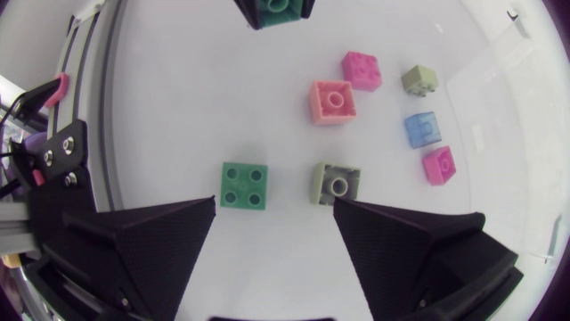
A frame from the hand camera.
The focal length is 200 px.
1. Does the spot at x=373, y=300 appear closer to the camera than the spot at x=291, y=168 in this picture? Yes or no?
Yes
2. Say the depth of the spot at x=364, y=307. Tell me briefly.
Around 14.3 centimetres.
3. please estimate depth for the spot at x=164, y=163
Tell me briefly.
The spot at x=164, y=163 sits about 14.9 centimetres away.
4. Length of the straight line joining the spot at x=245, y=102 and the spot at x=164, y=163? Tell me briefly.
Around 8.6 centimetres, point to point.
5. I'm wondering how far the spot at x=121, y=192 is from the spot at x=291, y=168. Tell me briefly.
The distance is about 15.4 centimetres.
